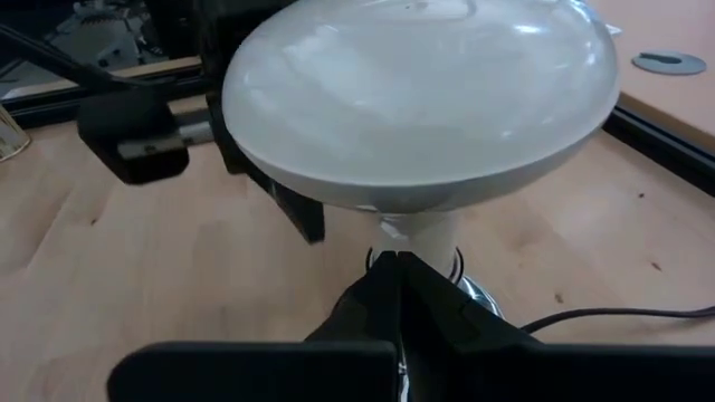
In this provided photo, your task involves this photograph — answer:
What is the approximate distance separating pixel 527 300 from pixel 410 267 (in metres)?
0.16

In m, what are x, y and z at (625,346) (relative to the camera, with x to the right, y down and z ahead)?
(0.026, 0.014, 0.036)

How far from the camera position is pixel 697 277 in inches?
8.59

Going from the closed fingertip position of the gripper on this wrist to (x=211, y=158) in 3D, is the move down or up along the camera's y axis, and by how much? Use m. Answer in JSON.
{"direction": "up", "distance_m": 0.064}

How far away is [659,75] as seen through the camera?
0.42 meters

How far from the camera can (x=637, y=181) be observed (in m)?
0.29

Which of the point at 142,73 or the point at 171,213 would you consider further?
the point at 142,73

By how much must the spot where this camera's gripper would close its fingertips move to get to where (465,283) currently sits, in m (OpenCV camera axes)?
(0.054, 0.031, 0.116)

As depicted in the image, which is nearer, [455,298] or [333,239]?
[455,298]

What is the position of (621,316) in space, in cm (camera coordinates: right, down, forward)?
(14.8, 6.5, 20.5)

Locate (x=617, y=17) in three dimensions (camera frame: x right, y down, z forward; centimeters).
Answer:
(41.1, -29.7, 58.0)

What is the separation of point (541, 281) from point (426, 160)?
0.612 ft

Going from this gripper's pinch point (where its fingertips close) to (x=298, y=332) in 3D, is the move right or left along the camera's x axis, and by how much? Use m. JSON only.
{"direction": "left", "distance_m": 0.047}

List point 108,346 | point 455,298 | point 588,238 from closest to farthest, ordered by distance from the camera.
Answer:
point 455,298 < point 108,346 < point 588,238

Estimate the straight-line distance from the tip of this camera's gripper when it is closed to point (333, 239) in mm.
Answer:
165

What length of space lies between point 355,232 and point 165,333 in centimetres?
13.9

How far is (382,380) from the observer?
0.04m

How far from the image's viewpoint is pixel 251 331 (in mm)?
220

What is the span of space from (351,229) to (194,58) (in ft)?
1.56

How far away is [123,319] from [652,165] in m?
0.41

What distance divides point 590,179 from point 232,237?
0.29 m

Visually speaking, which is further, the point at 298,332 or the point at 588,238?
the point at 588,238

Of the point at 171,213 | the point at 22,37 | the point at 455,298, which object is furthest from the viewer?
the point at 22,37

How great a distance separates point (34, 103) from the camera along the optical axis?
482mm

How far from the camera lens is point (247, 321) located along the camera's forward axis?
225 millimetres

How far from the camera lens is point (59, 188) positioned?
14.05 inches

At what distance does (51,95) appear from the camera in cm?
49.4
